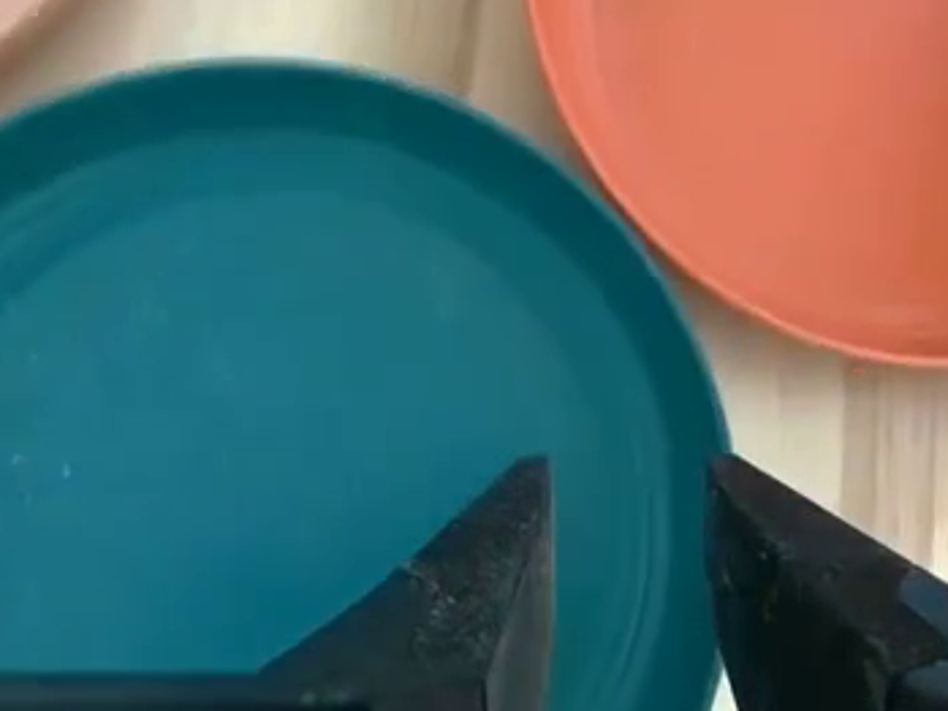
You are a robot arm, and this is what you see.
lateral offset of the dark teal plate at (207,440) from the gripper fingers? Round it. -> Lining my fingers up with the dark teal plate at (207,440) takes a sideways move of 9cm left.
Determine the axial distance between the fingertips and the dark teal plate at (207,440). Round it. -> The approach depth from the fingertips to the dark teal plate at (207,440) is about 8cm.
